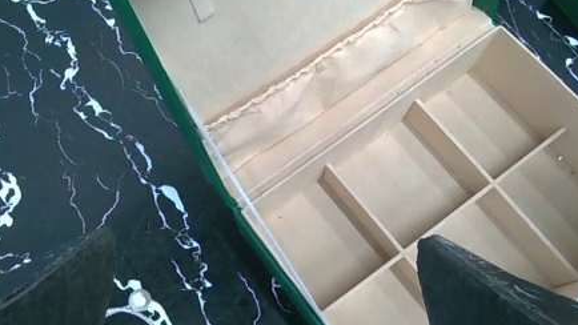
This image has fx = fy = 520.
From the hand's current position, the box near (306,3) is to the right.
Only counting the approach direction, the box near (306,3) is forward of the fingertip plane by 16.4 centimeters.
